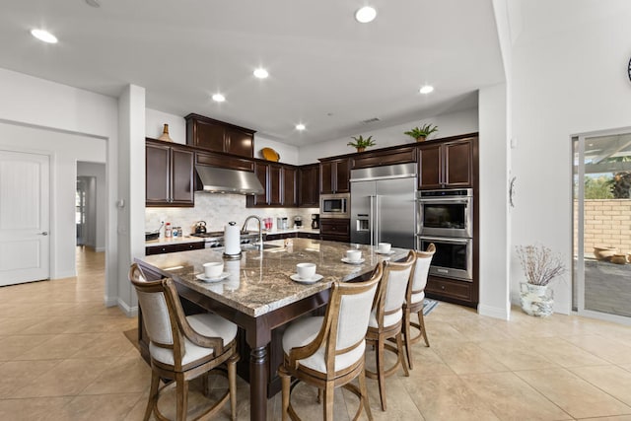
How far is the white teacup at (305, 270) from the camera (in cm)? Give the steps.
Opposite edges: (296, 271), (316, 271)
Actual size ≈ 11.6 cm
Size in pixels = 316 - 296 = 20 px
Focal length ≈ 260 px
Distance from the camera = focal length * actual size / size in pixels = 260 * 11.6 / 20 = 150.8 cm
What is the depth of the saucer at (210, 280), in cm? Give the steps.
Opposite edges: (195, 277), (229, 275)
Actual size ≈ 20.3 cm
Size in pixels = sqrt((229 - 195)^2 + (277 - 275)^2) = 34 px
Distance from the camera = focal length * actual size / size in pixels = 260 * 20.3 / 34 = 155.2 cm
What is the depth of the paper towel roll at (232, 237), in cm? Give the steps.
Opposite edges: (231, 221), (232, 256)
Actual size ≈ 30.3 cm
Size in pixels = sqrt((232 - 231)^2 + (256 - 221)^2) = 35 px
Distance from the camera = focal length * actual size / size in pixels = 260 * 30.3 / 35 = 225.1 cm
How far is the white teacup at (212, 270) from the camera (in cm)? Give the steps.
Opposite edges: (203, 268), (223, 268)
Actual size ≈ 12.2 cm
Size in pixels = 223 - 203 = 20 px
Distance from the camera = focal length * actual size / size in pixels = 260 * 12.2 / 20 = 158.6 cm
